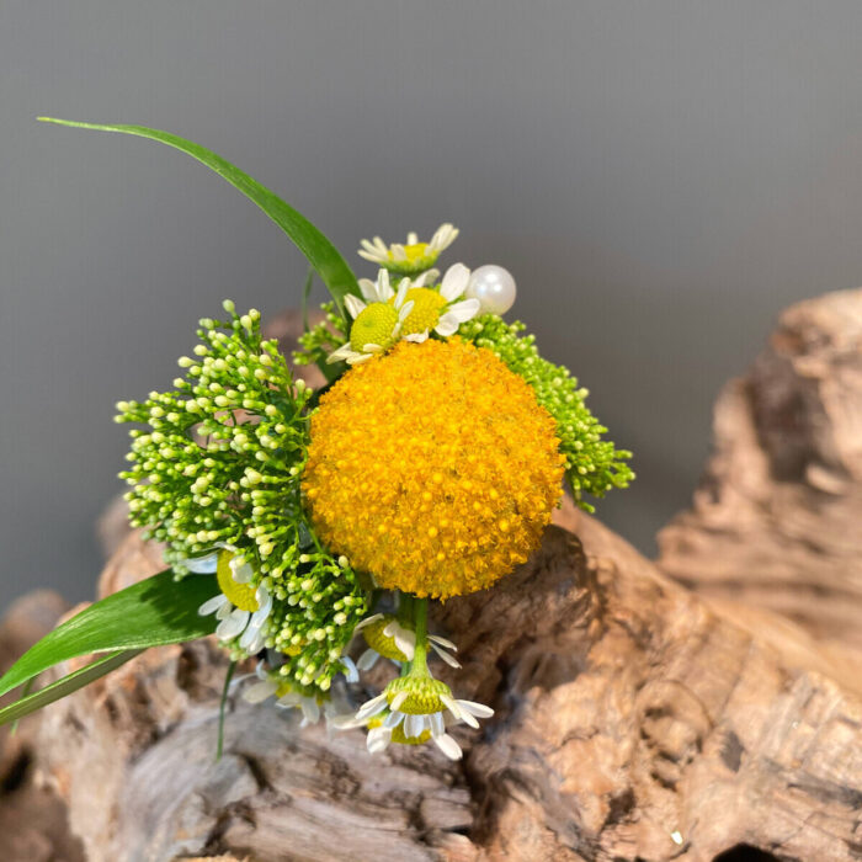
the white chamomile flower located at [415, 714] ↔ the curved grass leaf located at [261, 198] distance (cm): 6.5
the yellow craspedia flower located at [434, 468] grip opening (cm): 2.9
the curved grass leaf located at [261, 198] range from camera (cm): 14.4
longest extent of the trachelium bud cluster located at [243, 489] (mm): 45
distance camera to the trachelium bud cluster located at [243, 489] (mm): 135
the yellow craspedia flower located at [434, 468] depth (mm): 129
